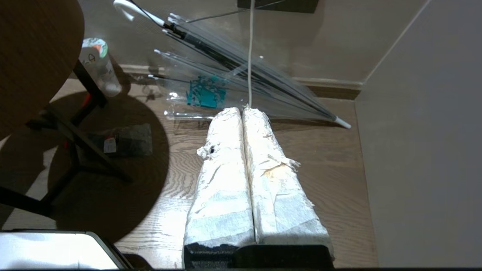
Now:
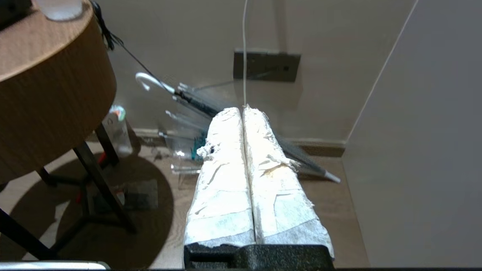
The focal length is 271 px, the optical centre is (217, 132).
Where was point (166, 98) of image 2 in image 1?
[155, 30]
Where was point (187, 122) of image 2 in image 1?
[181, 62]
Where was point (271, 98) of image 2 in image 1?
[283, 32]
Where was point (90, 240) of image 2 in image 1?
[84, 189]
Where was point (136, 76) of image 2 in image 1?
[115, 2]
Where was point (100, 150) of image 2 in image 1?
[85, 90]
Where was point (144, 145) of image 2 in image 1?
[134, 83]
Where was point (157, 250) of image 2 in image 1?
[154, 200]
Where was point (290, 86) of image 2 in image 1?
[308, 17]
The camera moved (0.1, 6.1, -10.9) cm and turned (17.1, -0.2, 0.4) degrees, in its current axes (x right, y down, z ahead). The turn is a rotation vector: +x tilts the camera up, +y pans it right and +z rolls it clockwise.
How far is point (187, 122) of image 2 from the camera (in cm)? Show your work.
Same point in image 1: (181, 62)
Lens distortion: small
Corrected for the turn = (181, 62) rotated by (-17.1, 0.2, -0.4) degrees = (183, 145)
Shift in y = 145 − 122 = 23 px
Pixels from centre = 145 − 132 = 13 px
Depth = (focal length × move down − pixels from centre × move ahead) / shift = (271 × 6.1 − 13 × (-10.9)) / 23 = (1653.1 − (-141.7)) / 23 = 1794.8 / 23 = 78.0 cm
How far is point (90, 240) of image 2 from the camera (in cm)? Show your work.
Same point in image 1: (84, 189)
Lens distortion: small
Corrected for the turn = (84, 189) rotated by (-17.1, 0.2, -0.4) degrees = (70, 283)
Shift in y = 283 − 240 = 43 px
Pixels from centre = 283 − 132 = 151 px
Depth = (focal length × move down − pixels from centre × move ahead) / shift = (271 × 6.1 − 151 × (-10.9)) / 43 = (1653.1 − (-1645.9)) / 43 = 3299 / 43 = 76.7 cm
